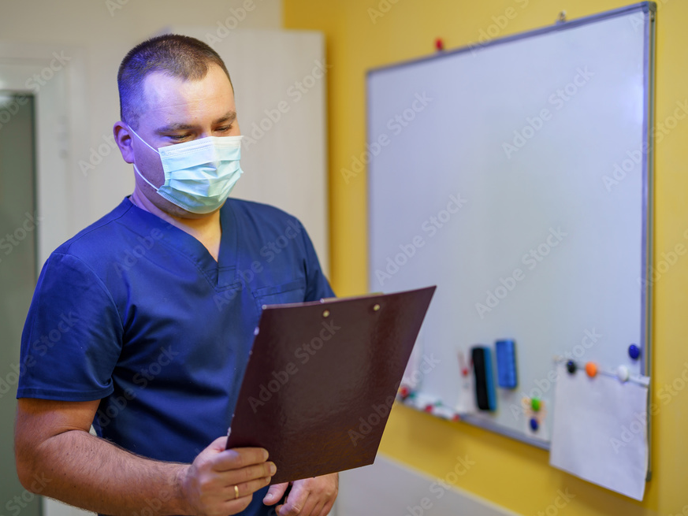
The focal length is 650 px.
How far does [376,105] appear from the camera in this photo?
2.23m

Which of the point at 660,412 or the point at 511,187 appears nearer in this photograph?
the point at 660,412

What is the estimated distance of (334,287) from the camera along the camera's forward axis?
250cm

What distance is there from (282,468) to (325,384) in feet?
0.46

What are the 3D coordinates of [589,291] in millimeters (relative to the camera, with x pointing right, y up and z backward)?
(589, -80, -1584)

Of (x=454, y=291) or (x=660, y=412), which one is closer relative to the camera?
(x=660, y=412)

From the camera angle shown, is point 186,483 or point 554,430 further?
point 554,430

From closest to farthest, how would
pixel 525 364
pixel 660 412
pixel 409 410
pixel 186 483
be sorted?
pixel 186 483 < pixel 660 412 < pixel 525 364 < pixel 409 410

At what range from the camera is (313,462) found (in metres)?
0.95

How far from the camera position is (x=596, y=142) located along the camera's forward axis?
5.09 ft

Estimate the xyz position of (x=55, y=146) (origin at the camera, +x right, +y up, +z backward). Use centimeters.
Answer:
(-100, 39, -226)

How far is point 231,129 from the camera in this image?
3.80 feet

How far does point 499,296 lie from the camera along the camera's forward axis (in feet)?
5.97

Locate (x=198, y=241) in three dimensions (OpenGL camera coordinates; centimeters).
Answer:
(-25, 3, -114)

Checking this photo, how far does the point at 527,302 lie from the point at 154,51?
3.71 ft

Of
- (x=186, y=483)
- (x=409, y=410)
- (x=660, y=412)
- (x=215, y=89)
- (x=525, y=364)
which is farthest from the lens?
(x=409, y=410)

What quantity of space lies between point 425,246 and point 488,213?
27cm

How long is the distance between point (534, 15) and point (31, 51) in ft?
5.40

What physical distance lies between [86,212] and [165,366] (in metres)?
1.45

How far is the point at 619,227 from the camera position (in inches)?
59.5

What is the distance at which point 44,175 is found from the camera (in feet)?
7.35

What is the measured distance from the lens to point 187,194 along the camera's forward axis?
112cm

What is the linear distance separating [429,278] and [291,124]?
29.6 inches
